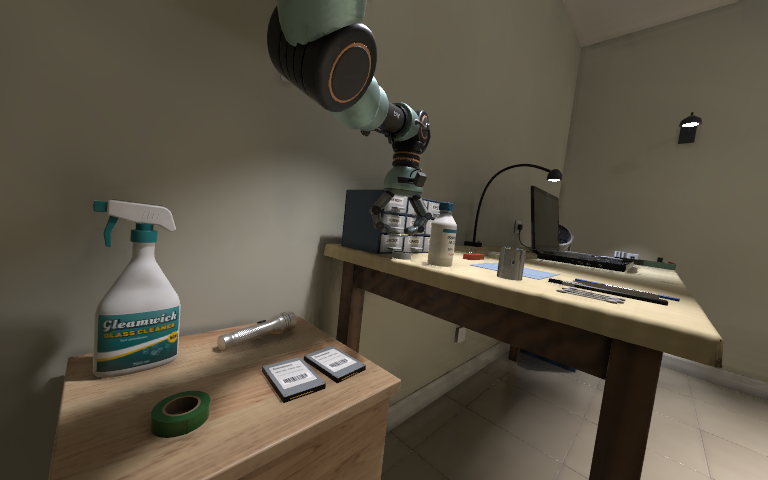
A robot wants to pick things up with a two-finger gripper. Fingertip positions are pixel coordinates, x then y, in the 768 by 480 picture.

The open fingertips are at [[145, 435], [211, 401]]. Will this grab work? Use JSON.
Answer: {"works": true}

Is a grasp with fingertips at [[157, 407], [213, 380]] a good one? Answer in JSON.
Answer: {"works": false, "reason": "slips"}

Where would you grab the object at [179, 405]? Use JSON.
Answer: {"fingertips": [[138, 427], [218, 407]]}

